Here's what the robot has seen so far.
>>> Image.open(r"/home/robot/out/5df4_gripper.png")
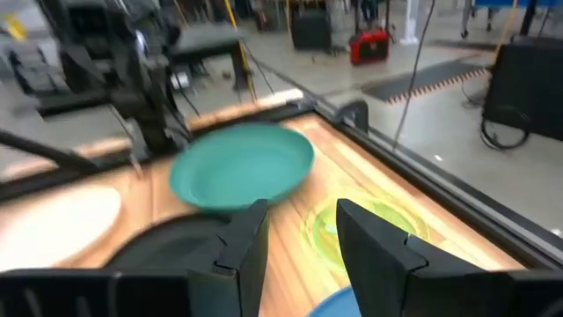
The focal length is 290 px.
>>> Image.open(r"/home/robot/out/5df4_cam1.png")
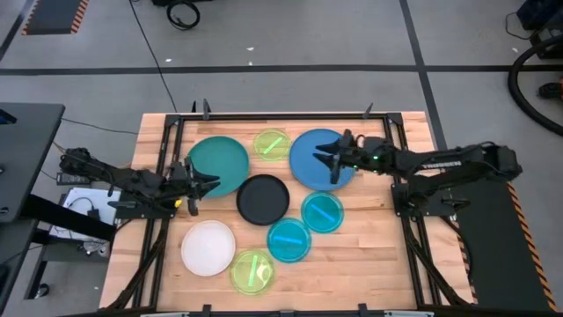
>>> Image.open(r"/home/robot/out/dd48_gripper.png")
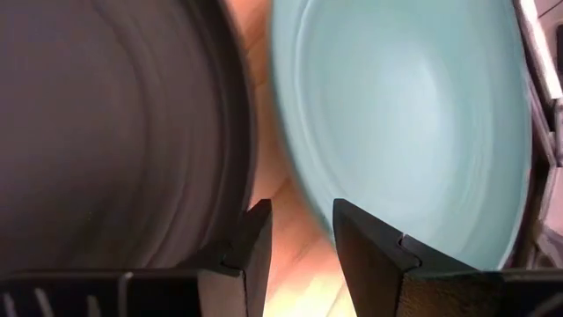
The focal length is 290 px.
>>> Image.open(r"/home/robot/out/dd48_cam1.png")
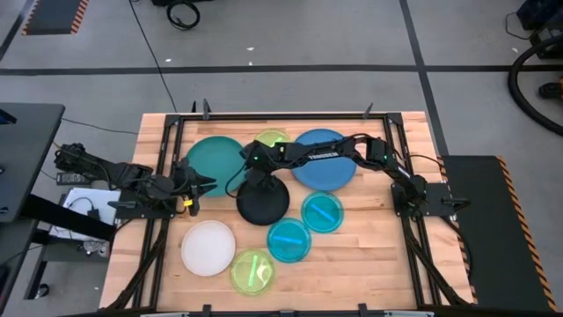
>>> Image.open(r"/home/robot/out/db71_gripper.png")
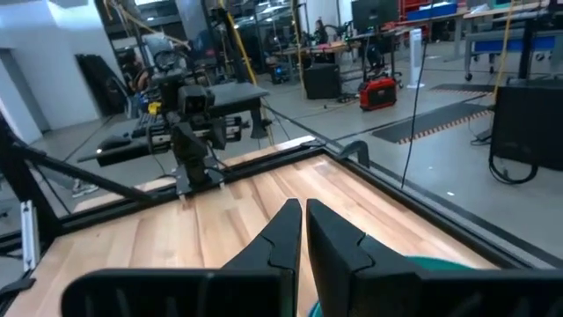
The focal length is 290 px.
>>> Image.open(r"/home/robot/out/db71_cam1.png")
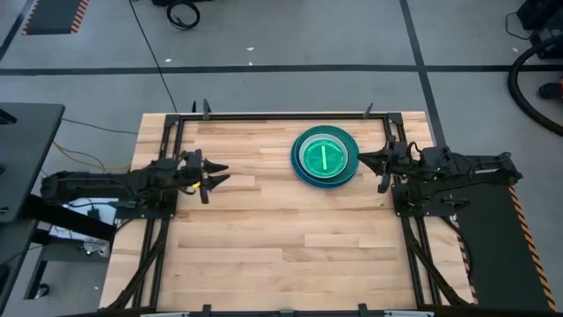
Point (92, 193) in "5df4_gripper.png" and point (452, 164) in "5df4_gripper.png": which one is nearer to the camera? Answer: point (92, 193) in "5df4_gripper.png"
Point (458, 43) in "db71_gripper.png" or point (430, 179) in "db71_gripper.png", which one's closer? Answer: point (430, 179) in "db71_gripper.png"
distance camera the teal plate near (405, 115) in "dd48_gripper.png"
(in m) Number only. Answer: 0.18
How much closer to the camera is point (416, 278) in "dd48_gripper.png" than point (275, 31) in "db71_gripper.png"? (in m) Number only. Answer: 5.34
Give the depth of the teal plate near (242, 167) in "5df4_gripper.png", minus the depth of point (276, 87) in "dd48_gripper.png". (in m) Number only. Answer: 0.40
